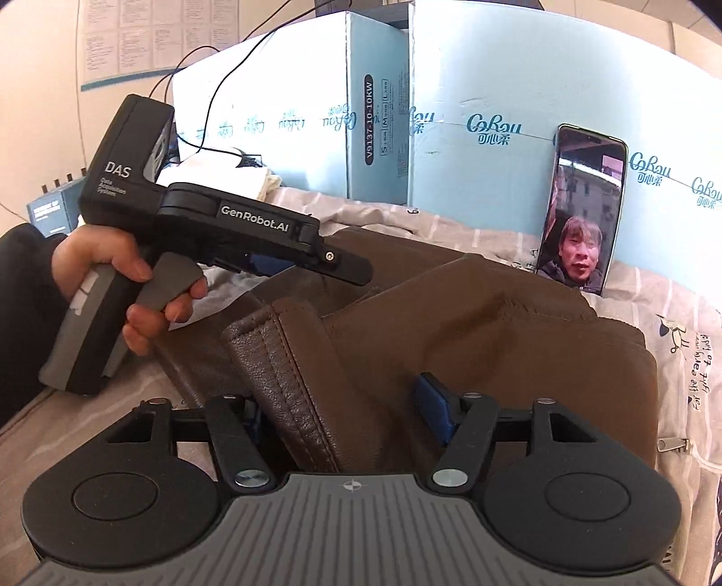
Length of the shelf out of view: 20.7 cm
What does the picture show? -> A hand holds a black handheld gripper beside a folded brown garment on a printed cloth, with a phone and pale blue boxes behind it and another gripper's jaws in front.
Judge whether the point at column 134, row 64 lies more than 0.6 meters away from the camera. Return a boolean. -> True
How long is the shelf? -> The shelf is 20.7 cm long.
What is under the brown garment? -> A light printed cloth
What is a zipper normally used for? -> Fastening fabric edges together
